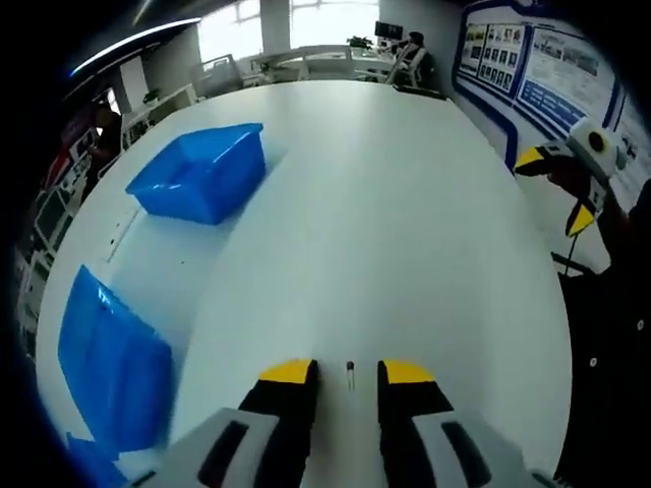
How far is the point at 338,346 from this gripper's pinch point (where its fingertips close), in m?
0.006

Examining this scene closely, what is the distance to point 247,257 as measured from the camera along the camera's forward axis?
16.3 centimetres

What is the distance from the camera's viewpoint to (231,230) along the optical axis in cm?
17.8

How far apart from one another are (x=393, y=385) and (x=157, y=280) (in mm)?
215

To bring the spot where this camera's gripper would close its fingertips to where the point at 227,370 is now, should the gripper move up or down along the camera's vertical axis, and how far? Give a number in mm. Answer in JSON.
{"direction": "down", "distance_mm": 22}

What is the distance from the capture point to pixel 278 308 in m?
0.142

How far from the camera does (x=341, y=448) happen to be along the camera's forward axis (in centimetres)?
9.5

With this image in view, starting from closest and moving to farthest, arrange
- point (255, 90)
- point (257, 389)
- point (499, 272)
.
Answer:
point (257, 389)
point (499, 272)
point (255, 90)

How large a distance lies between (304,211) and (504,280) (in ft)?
0.641

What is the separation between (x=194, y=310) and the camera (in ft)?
0.453

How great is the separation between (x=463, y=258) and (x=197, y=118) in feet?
2.264

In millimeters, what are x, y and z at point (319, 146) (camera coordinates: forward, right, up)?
(250, -28, 154)

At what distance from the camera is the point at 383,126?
0.292 meters

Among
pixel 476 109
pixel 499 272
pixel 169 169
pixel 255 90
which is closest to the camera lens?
pixel 499 272

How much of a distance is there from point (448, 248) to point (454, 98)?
13.779 feet

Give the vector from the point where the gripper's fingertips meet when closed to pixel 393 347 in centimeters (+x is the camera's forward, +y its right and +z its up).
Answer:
(0.6, 3.7, -0.4)

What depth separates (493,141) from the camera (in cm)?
165.1

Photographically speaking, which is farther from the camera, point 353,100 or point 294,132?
point 353,100

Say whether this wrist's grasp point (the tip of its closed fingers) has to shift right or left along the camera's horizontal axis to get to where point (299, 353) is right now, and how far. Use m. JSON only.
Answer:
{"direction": "left", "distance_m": 0.024}

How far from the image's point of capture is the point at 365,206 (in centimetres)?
19.2

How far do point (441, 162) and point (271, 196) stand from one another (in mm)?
223

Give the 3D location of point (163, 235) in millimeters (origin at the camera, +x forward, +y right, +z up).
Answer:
(177, -199, 33)

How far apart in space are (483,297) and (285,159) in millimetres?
259

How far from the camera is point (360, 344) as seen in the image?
0.131 m

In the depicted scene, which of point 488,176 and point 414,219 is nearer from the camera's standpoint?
point 414,219

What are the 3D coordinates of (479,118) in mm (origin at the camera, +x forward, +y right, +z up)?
(1855, 1803, 1902)

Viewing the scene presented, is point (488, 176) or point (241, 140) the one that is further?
point (488, 176)
